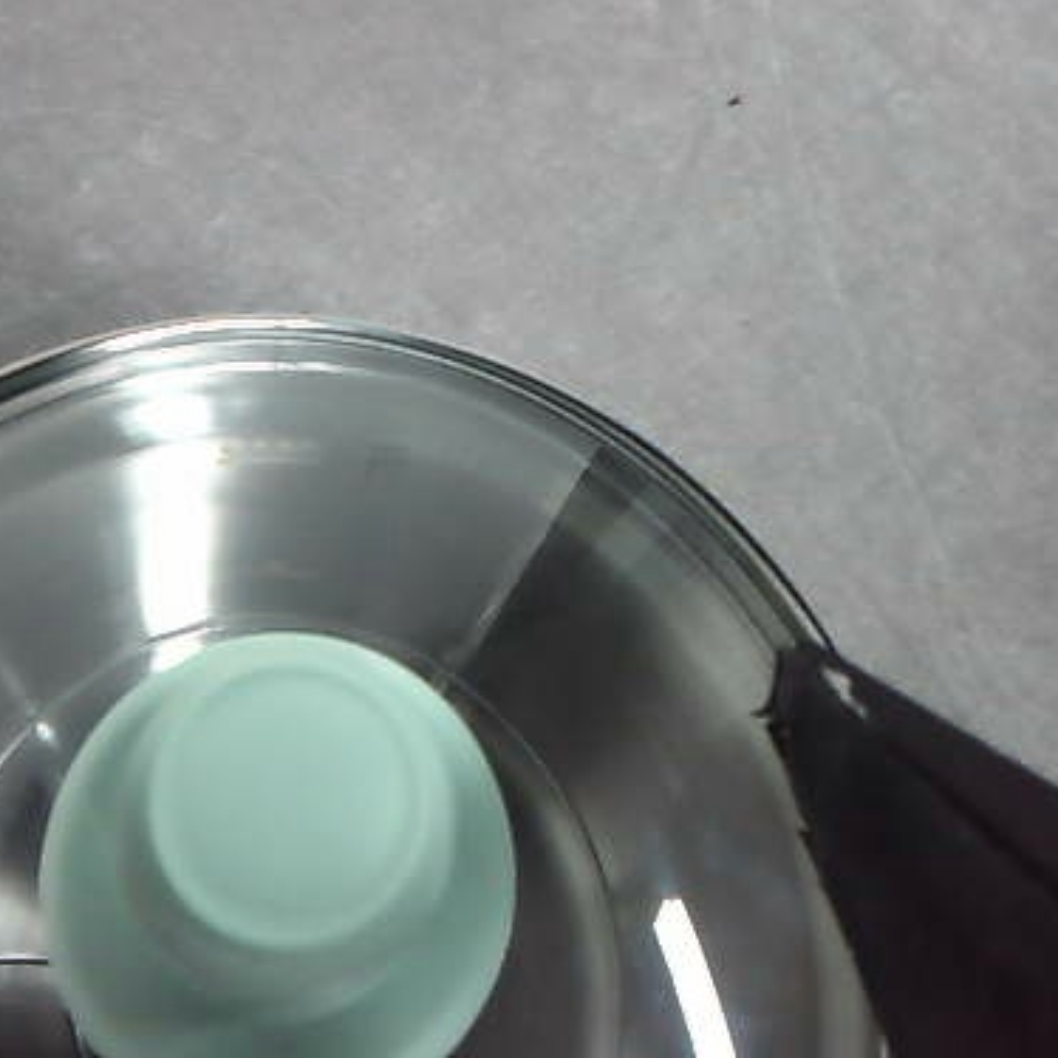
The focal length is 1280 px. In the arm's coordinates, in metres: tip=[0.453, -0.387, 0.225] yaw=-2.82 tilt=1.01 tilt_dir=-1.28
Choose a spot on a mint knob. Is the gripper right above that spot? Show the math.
Mint knob: pixel (278, 830)
Spot straight below the gripper: (373, 694)
Error right in the picture ≈ -0.009 m
Error up in the picture ≈ -0.013 m
Picture right, in the arm's axes = (cos(yaw), sin(yaw)) = (cos(-2.82), sin(-2.82)) = (-0.949, -0.316)
Picture up, in the arm's axes = (-sin(yaw), cos(yaw)) = (0.316, -0.949)
Move = error right · picture right + error up · picture up = -0.009 · (-0.949, -0.316) + (-0.013) · (0.316, -0.949) = (0.004, 0.015) m
Target = tip + move = (0.453, -0.387) + (0.004, 0.015) = (0.457, -0.372) m
Distance to move = √(0.004² + 0.015²) = 0.016 m
Lined up (within 0.02 m)? 0.016 < 0.02, so yes
